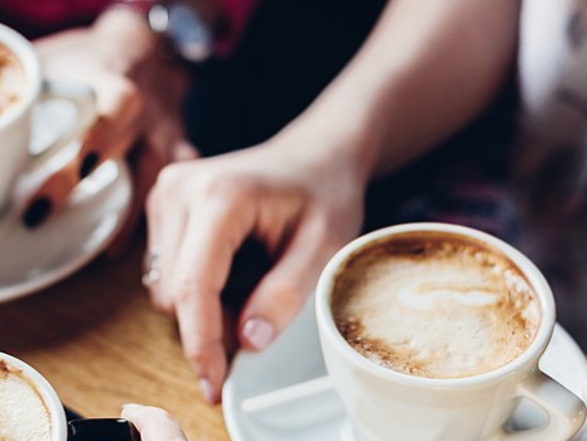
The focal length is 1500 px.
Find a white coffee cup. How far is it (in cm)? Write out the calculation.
Location: (447, 402)
Endpoints: (318, 331), (576, 430)
Size in pixels = √((576 − 318)² + (430 − 331)²) = 276 px
True size ≈ 11.2 cm
Depth = focal length × true size / size in pixels = 1500 × 11.2 / 276 = 60.9 cm
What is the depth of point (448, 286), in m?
0.64
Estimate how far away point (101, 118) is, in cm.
78.8
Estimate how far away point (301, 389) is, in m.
0.67
